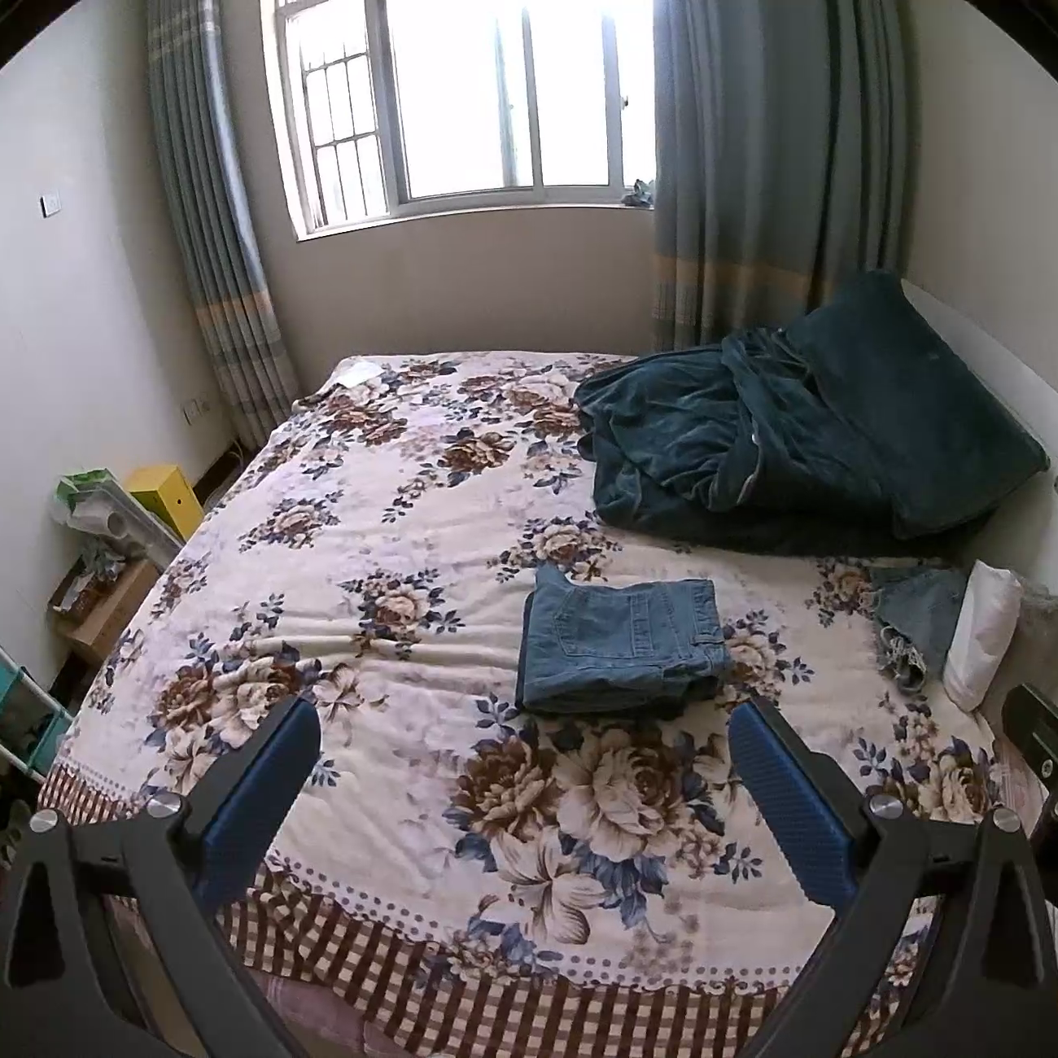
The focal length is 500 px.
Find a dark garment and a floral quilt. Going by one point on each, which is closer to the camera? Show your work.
Dark garment: pixel (641, 644), depth: about 66.8 cm
Floral quilt: pixel (497, 880), depth: about 51.0 cm
Compare the depths: 51.0 < 66.8
Answer: floral quilt
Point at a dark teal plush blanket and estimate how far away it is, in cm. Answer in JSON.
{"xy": [841, 431], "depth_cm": 86.3}
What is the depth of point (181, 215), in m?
1.322
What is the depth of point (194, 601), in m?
0.879
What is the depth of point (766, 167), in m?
1.029
